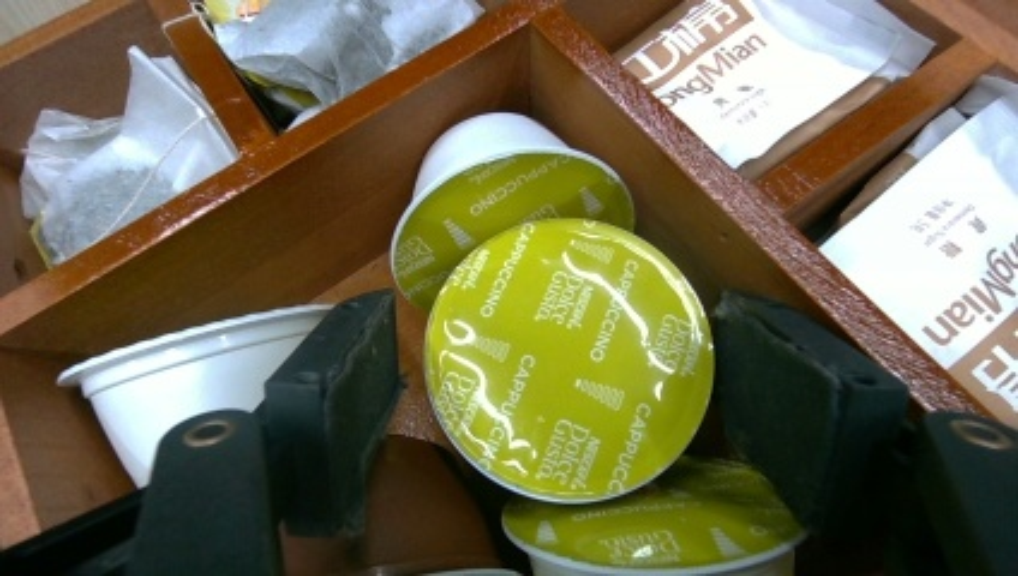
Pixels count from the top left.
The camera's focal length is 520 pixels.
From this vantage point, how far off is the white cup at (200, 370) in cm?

The camera is 8.9 centimetres from the white cup at (200, 370).

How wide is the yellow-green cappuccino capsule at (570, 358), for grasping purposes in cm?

Roughly 4.8 centimetres.

